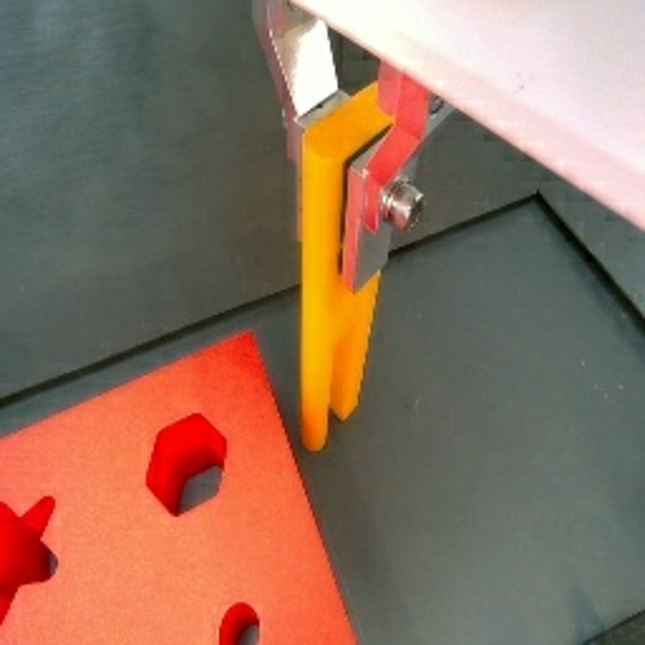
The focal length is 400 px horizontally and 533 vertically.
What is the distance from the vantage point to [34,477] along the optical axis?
0.552 ft

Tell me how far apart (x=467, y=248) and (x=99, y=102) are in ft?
0.864

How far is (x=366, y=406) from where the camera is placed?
9.64 inches

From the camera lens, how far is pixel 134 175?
0.774 feet

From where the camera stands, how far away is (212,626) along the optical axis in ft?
0.477

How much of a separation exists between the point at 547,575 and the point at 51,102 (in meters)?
0.330

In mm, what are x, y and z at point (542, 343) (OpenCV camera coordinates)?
(158, 10, 271)

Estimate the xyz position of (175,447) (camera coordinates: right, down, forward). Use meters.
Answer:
(-0.068, 0.045, 0.192)

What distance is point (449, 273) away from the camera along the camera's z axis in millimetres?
297

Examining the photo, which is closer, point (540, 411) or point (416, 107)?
point (416, 107)

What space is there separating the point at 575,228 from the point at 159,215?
1.013 feet

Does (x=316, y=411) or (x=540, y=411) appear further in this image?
(x=540, y=411)

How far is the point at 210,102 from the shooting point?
0.797 feet

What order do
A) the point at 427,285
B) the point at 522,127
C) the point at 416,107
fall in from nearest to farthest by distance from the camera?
the point at 522,127 < the point at 416,107 < the point at 427,285

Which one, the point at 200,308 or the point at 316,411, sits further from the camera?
the point at 200,308

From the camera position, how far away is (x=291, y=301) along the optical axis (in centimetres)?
28.1

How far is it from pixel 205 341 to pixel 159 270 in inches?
1.75

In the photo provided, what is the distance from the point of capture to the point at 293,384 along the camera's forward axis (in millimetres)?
250

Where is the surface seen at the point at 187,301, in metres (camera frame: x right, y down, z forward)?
(-0.082, -0.012, 0.255)

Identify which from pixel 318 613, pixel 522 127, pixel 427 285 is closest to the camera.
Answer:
pixel 522 127

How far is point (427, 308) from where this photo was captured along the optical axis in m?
0.281

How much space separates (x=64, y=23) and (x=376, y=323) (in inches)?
8.92

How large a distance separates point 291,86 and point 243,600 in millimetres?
139
